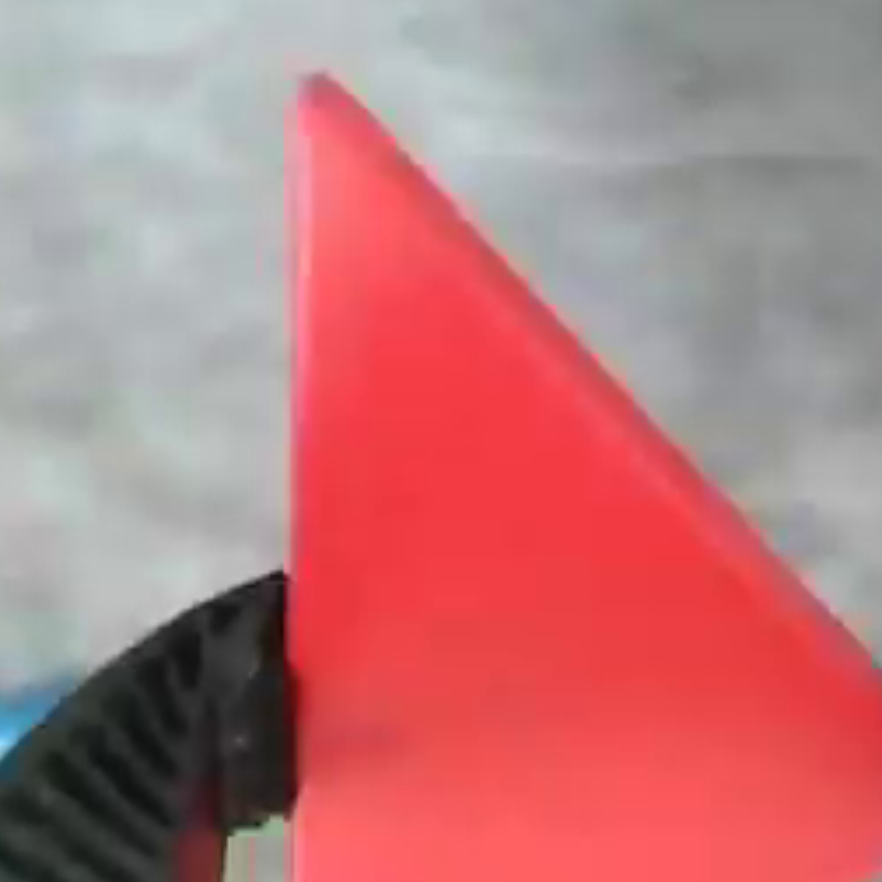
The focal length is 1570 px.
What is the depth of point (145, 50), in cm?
16.3
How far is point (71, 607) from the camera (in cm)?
18.8
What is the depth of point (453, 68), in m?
0.164
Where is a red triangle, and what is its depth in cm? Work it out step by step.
Location: (600, 754)
Endpoints: (292, 652), (862, 652)
Size in pixels = 862 − 292 = 570 px
True size ≈ 4.2 cm
Distance = focal length × true size / size in pixels = 1570 × 4.2 / 570 = 11.6 cm
